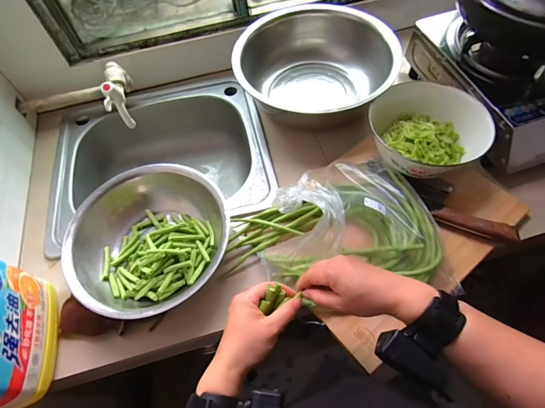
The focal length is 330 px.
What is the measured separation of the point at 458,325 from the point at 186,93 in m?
0.734

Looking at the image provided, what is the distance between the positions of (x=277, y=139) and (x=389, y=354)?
0.487 meters

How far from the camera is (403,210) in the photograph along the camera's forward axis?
0.543 metres

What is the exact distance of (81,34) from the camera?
748 mm

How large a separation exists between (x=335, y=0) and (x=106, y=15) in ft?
1.859

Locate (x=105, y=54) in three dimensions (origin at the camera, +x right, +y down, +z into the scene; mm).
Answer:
(-371, -334, 748)

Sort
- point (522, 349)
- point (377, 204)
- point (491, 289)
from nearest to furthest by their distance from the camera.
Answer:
point (522, 349) < point (377, 204) < point (491, 289)

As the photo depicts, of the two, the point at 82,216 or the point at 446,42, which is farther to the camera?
the point at 446,42

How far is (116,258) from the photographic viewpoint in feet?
1.899

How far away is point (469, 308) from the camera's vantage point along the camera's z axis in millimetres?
341

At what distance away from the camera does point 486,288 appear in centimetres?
97.8

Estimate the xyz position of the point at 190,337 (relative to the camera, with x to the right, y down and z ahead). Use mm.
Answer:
(-132, 215, 536)

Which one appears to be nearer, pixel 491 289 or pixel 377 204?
pixel 377 204

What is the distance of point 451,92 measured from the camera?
62.5 cm

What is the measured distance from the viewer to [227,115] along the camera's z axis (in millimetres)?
852

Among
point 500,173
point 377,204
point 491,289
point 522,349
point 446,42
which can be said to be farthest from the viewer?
point 491,289

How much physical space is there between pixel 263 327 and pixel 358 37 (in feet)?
2.151

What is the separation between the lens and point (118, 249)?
0.588 m

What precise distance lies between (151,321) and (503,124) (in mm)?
674

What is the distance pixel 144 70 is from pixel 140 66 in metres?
0.011

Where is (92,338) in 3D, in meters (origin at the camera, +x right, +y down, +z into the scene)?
(-0.279, 0.210, 0.520)

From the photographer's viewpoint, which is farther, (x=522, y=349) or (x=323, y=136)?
(x=323, y=136)

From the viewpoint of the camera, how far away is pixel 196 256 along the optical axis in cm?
54.2
